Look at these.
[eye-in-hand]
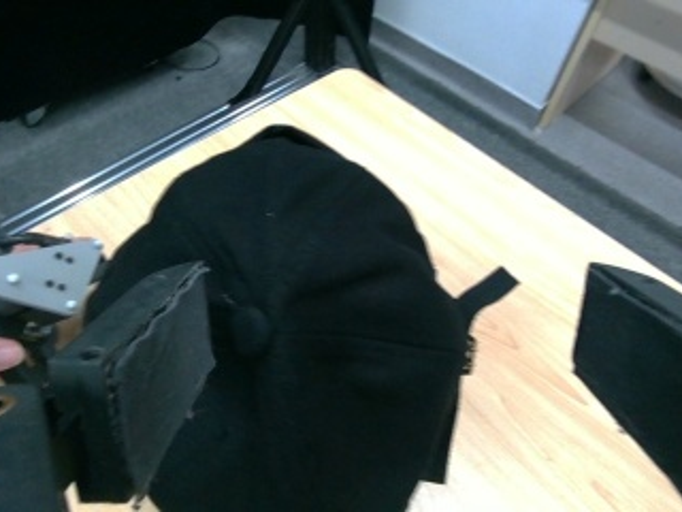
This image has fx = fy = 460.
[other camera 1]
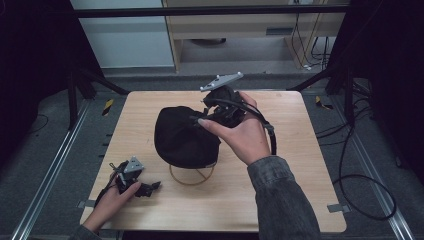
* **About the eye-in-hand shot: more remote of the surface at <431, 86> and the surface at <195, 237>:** the surface at <431, 86>
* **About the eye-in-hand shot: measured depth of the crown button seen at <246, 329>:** 5.7 in
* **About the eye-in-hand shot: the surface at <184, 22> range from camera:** 60.6 in
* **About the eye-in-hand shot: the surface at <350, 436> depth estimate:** 6.6 in
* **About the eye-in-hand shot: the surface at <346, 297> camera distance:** 6.3 in
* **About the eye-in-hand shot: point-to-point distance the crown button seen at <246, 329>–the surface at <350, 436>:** 2.3 in
